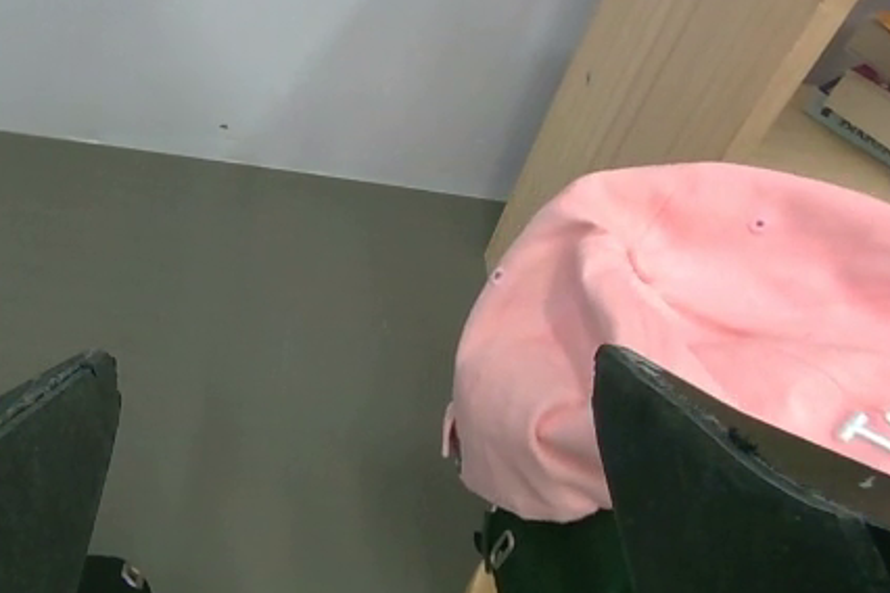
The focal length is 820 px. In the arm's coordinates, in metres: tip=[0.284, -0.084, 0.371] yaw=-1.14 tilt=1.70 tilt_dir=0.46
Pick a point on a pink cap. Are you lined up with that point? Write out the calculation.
Pink cap: at (830, 312)
Where the gripper would land, going straight down: below the picture
Gap right in the picture ≈ 0.190 m
Gap up in the picture ≈ 0.111 m
Picture right, in the arm's axes = (cos(yaw), sin(yaw)) = (cos(-1.14), sin(-1.14)) = (0.418, -0.909)
Picture up, in the arm's axes = (-sin(yaw), cos(yaw)) = (0.909, 0.418)
Move = gap right × picture right + gap up × picture up = 0.190 × (0.418, -0.909) + 0.111 × (0.909, 0.418) = (0.180, -0.126) m
Goal = tip + move = (0.284, -0.084) + (0.180, -0.126) = (0.464, -0.210) m
Length of the move = √(0.180² + (-0.126)²) = 0.220 m
Lined up (within 0.02 m)? 0.220 ≥ 0.02, so no
